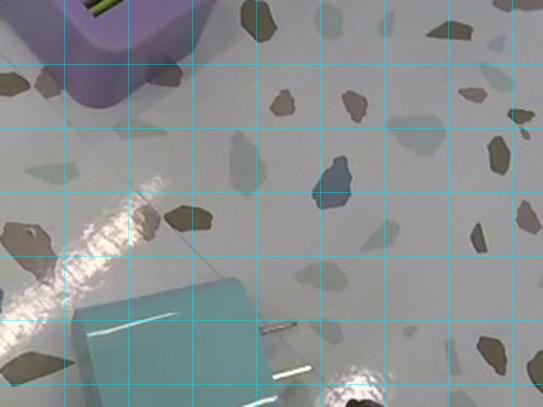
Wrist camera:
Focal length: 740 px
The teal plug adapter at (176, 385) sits seventeen centimetres from the camera.
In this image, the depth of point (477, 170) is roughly twenty-five centimetres.
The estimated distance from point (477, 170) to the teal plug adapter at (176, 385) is thirteen centimetres.
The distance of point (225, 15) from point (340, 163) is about six centimetres.
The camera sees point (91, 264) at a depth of twenty centimetres.
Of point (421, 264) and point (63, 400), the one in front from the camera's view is point (63, 400).
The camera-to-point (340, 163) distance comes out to twenty-four centimetres.
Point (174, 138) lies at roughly twenty-two centimetres from the camera.
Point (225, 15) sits twenty-four centimetres from the camera.
